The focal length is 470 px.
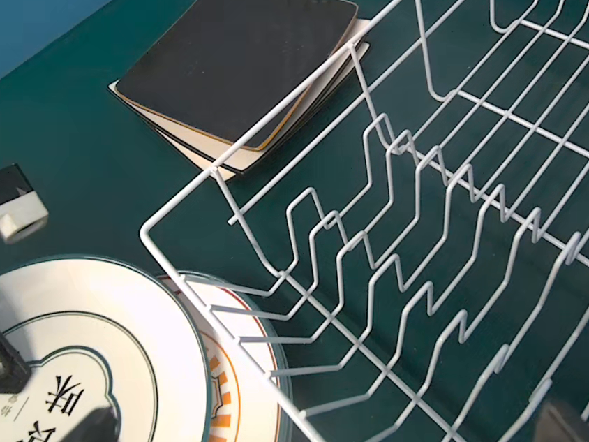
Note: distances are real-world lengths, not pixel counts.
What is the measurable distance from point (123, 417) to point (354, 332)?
16.4 centimetres

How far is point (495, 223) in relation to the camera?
359 mm

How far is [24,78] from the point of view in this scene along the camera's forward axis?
0.619 metres

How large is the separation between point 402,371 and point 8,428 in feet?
0.847

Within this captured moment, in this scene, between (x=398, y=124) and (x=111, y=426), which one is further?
(x=398, y=124)

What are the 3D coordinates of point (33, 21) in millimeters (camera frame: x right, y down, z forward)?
(-377, -273, 671)

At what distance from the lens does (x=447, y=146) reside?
40.1 cm

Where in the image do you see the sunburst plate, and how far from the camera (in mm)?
[230, 429], 336 mm

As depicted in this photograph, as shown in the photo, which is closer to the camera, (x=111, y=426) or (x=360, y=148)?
(x=111, y=426)

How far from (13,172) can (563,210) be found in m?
0.404

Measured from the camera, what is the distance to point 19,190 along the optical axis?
0.337 meters

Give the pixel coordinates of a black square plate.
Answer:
[245,66]

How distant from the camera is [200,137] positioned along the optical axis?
45.1 centimetres

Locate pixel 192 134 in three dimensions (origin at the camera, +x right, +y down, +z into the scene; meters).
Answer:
(-0.098, -0.082, 0.456)

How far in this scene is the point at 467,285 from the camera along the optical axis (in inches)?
13.76

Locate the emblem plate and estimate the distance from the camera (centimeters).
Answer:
(136, 328), 34.0 centimeters

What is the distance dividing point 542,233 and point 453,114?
0.131 metres

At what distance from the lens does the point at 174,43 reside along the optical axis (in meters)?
0.517

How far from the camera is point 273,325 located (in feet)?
1.216

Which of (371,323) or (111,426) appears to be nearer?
(111,426)
